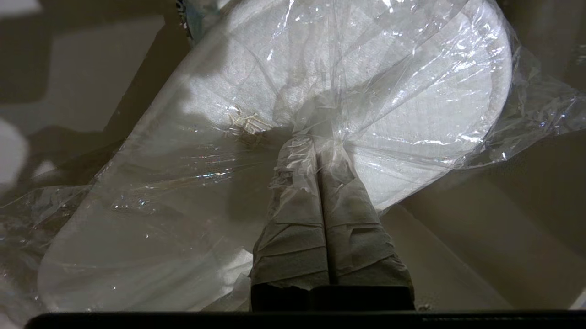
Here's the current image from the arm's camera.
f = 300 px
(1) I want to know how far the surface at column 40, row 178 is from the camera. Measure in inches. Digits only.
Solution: 20
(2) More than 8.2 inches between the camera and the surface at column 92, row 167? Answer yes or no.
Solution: Yes.
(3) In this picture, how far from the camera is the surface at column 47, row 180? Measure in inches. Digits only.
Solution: 20
